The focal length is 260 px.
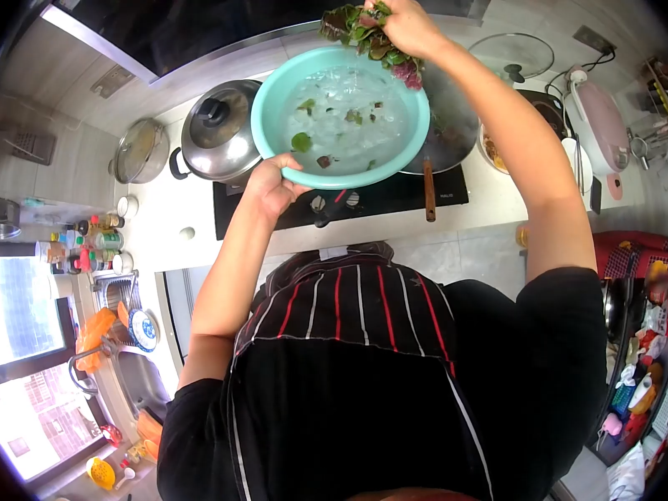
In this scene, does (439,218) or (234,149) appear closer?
(234,149)

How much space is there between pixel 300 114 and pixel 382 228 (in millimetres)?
388

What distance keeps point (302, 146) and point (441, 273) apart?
1.282m

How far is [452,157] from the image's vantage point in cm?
53.3

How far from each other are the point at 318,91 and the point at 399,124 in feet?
0.580

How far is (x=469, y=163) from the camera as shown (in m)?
0.651

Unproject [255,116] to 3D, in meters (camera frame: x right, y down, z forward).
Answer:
(-0.132, -0.222, 0.371)

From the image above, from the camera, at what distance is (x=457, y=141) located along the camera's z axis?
20.21 inches

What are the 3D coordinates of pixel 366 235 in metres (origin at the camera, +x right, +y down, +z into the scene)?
(0.092, -0.041, 0.725)

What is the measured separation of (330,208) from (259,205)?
0.682ft

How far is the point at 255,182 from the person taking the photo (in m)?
0.330

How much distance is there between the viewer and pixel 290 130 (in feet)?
1.469

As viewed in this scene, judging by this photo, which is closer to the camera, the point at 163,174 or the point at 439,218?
the point at 439,218

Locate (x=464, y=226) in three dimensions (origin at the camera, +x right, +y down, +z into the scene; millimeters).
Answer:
(388, -69, 689)

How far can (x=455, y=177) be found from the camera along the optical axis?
0.675m

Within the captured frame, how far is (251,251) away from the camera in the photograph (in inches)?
13.48

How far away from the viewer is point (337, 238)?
28.81 inches

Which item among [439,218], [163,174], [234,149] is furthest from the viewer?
[163,174]

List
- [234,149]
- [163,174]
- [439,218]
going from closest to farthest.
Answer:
[234,149]
[439,218]
[163,174]

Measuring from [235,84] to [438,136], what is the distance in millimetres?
509

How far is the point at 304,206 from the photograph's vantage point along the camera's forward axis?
0.732 meters

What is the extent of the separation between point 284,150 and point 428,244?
112.3 cm
